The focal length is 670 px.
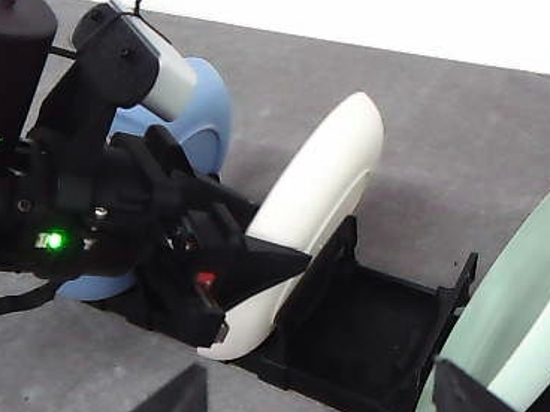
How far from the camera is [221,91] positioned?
49.6cm

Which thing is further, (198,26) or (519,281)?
(198,26)

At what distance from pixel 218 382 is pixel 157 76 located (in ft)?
0.874

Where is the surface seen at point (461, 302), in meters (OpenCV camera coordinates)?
(0.130, 0.068, 0.465)

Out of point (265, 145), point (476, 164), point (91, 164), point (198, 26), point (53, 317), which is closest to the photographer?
point (91, 164)

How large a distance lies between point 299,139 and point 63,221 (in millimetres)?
404

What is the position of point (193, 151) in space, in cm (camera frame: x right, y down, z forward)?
(-5.8, -3.9, 48.6)

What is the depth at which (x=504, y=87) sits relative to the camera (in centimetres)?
69.1

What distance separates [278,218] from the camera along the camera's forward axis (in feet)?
1.147

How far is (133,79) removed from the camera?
28.8 centimetres

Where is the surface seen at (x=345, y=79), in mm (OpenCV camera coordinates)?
(78, -139, 743)

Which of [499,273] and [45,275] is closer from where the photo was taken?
[45,275]

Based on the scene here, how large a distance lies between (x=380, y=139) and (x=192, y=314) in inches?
6.26

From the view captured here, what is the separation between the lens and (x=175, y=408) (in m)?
0.104

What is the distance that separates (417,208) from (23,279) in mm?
343

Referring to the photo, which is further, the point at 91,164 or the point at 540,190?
the point at 540,190

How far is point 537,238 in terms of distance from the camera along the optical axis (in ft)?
1.462

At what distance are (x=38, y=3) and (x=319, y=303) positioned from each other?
0.307m

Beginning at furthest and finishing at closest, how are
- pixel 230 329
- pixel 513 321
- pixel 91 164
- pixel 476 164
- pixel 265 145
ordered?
1. pixel 265 145
2. pixel 476 164
3. pixel 513 321
4. pixel 230 329
5. pixel 91 164

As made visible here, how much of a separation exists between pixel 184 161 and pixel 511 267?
24.6 centimetres

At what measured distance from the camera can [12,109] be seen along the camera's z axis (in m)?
0.267

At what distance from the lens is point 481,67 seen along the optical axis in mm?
724

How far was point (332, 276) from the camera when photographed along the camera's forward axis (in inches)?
20.11
